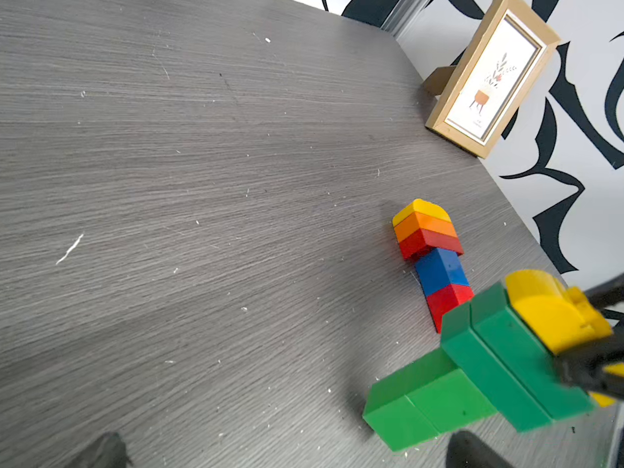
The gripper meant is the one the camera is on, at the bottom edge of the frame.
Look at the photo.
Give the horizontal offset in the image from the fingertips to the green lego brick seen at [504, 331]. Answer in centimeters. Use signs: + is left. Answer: -10.9
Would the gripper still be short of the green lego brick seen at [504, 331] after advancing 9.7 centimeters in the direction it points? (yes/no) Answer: No
